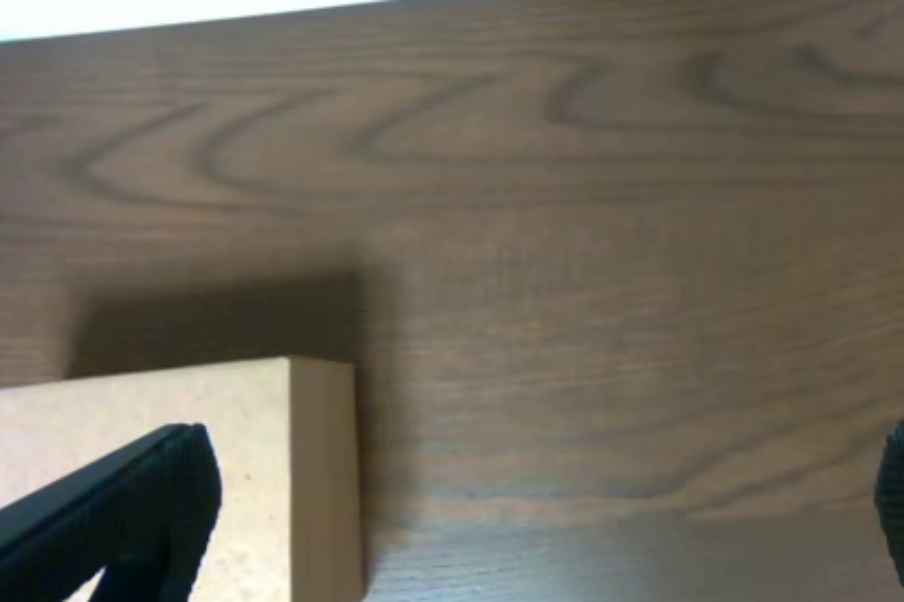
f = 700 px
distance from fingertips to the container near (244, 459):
10.8 inches.
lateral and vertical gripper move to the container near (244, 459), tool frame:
Left by 5.5 inches, then down by 6.4 inches.
